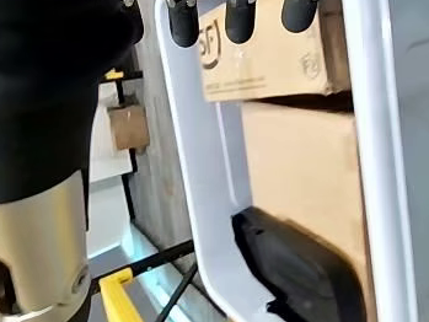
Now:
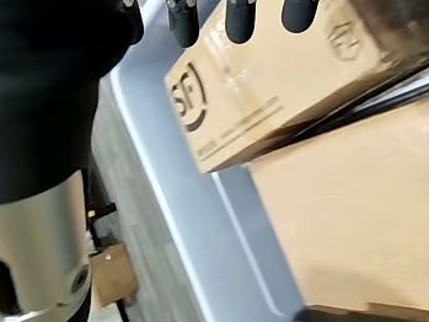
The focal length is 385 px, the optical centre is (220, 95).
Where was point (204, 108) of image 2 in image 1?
[217, 58]
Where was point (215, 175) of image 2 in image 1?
[217, 103]
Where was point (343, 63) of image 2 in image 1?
[307, 78]
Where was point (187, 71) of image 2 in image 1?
[212, 25]
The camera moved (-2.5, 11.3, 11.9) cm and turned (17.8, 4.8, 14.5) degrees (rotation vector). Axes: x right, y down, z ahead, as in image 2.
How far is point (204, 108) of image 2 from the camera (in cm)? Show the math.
In image 1: (217, 58)
Lens distortion: small
With the camera's turn undone = (217, 58) rotated by (-17.8, -4.8, -14.5) degrees = (190, 184)
Disparity in y = 184 - 108 = 76 px
Pixels from centre = 184 - 95 = 89 px
Depth = (focal length * move down - pixels from centre * move ahead) / disparity = (385 * 11.3 - 89 * 11.9) / 76 = (4350.5 - 1059.1) / 76 = 3291.4 / 76 = 43.3 cm
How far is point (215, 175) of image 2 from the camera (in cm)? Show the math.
In image 1: (217, 103)
Lens distortion: small
With the camera's turn undone = (217, 103) rotated by (-17.8, -4.8, -14.5) degrees = (202, 231)
Disparity in y = 231 - 175 = 56 px
Pixels from centre = 231 - 95 = 136 px
Depth = (focal length * move down - pixels from centre * move ahead) / disparity = (385 * 11.3 - 136 * 11.9) / 56 = (4350.5 - 1618.4) / 56 = 2732.1 / 56 = 48.8 cm
